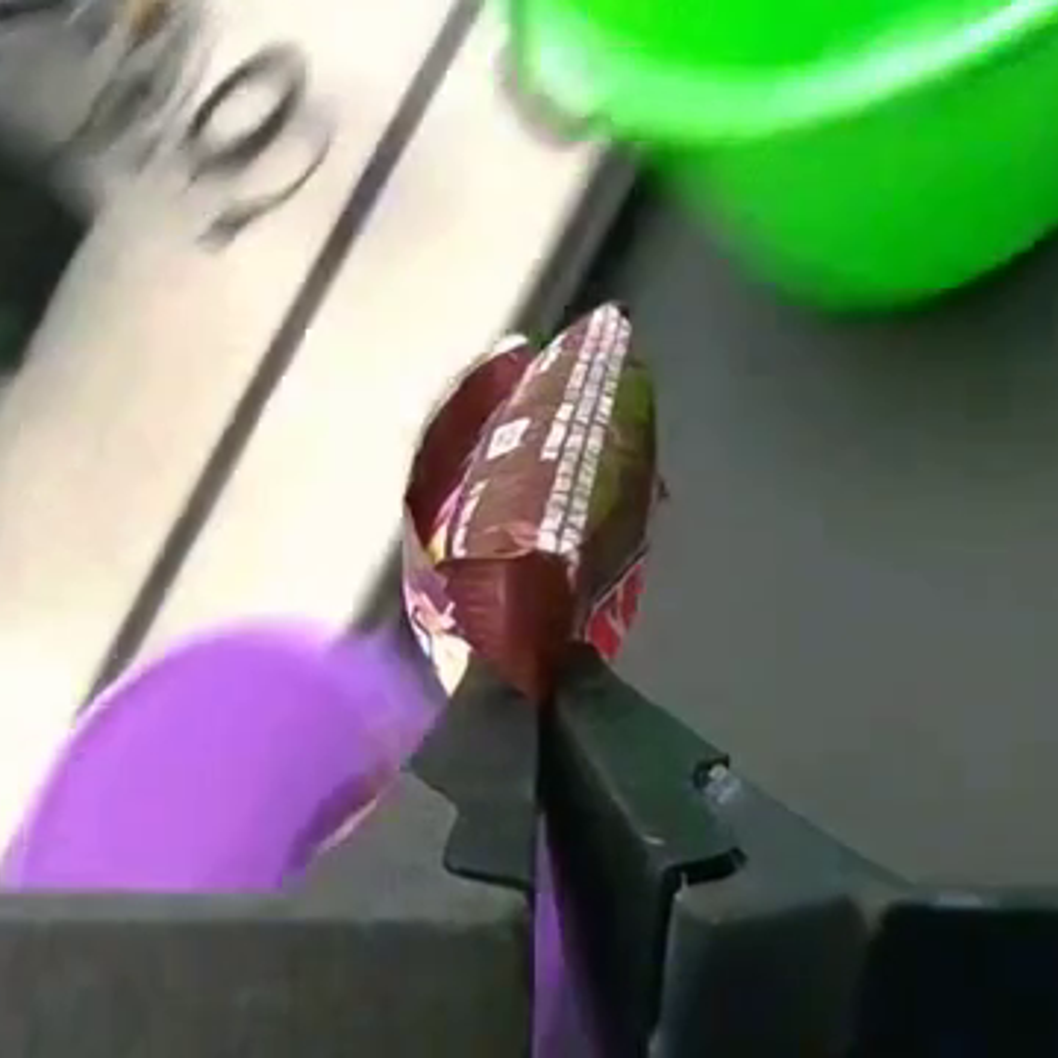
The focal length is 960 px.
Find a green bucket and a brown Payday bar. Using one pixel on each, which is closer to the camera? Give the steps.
Green bucket: at (889, 133), depth: about 20.9 cm
Brown Payday bar: at (536, 459), depth: about 11.2 cm
Depths: 11.2 < 20.9
Closer: brown Payday bar
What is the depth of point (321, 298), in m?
1.75
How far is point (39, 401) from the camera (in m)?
2.15
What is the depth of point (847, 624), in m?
0.28
